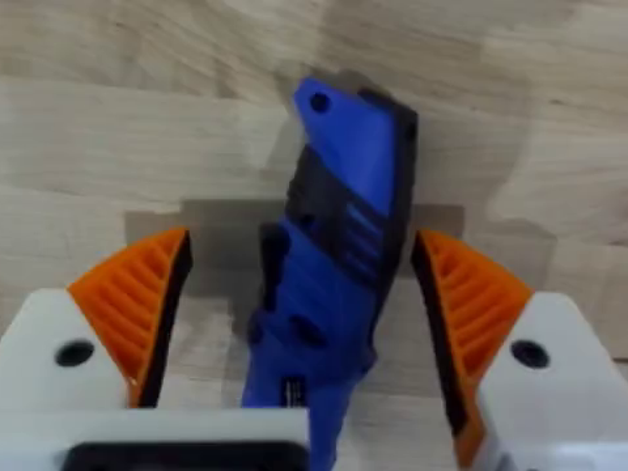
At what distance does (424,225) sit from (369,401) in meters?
0.10

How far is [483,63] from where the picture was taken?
191mm

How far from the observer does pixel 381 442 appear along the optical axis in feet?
0.85

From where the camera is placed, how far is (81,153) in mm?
197

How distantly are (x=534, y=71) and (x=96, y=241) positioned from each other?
198 millimetres

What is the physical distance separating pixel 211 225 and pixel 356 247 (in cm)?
7.1

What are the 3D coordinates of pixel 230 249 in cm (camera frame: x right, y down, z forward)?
(-3.8, 0.6, 21.5)

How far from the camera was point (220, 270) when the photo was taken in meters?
0.22

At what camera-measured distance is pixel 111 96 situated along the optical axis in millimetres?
189

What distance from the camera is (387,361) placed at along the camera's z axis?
240 millimetres

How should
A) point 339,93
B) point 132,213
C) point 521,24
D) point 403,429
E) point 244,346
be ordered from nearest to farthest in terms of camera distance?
point 339,93 < point 521,24 < point 132,213 < point 244,346 < point 403,429

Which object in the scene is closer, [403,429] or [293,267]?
[293,267]

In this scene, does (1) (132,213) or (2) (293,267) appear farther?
(1) (132,213)

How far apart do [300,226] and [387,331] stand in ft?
0.28

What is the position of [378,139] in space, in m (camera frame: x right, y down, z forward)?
(0.022, -0.033, 0.164)

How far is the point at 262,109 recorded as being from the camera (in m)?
0.19

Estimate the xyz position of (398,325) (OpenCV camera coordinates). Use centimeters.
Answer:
(4.0, 4.3, 23.2)

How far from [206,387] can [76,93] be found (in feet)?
0.49

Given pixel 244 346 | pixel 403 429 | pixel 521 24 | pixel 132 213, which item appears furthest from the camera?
pixel 403 429

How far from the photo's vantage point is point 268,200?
207 millimetres

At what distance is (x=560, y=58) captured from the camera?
19.2cm
